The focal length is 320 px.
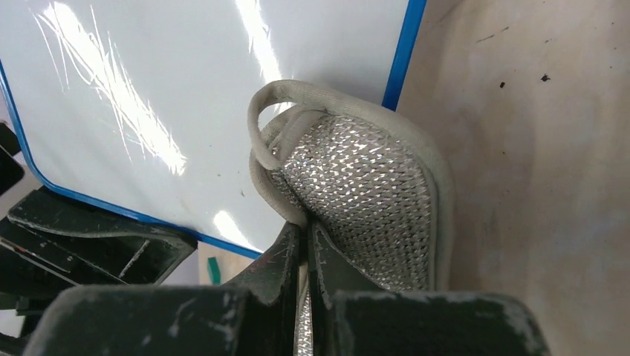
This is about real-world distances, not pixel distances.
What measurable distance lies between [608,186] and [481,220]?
0.041m

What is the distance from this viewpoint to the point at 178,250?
198 millimetres

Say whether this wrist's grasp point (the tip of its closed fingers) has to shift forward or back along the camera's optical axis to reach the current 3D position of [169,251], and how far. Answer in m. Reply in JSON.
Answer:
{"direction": "forward", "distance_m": 0.054}

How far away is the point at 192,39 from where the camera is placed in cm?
13.7

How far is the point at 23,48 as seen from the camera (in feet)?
0.534

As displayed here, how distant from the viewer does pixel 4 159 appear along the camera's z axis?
218 millimetres

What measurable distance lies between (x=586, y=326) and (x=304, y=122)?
0.360 ft

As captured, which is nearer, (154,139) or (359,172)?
(359,172)

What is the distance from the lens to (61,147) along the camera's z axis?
7.31 inches

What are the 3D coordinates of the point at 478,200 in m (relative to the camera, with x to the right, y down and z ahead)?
(0.063, 0.008, 0.123)

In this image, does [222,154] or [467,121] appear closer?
[467,121]

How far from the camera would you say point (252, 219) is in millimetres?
169

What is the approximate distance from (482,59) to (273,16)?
8.1cm

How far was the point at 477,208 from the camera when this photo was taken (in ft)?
0.407

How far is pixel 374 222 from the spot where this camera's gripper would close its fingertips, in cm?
4.0

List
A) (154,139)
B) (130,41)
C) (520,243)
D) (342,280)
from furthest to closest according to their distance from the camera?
1. (154,139)
2. (130,41)
3. (520,243)
4. (342,280)

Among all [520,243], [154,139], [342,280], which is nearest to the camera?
[342,280]

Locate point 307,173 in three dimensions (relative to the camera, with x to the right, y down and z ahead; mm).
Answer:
(-3, -2, 122)

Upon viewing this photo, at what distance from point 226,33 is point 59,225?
0.169m

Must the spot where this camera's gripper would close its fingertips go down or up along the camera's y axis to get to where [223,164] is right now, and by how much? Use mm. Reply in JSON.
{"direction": "up", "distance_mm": 28}

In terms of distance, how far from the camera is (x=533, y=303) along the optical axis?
0.107 metres

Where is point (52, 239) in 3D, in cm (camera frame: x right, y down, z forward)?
(-17.3, 3.9, 20.8)

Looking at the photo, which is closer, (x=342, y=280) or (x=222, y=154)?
(x=342, y=280)

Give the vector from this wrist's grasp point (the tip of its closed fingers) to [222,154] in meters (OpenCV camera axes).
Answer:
(-0.042, -0.033, 0.009)

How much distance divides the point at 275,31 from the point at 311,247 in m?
0.084

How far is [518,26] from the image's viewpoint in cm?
10.7

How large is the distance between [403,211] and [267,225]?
0.258 ft
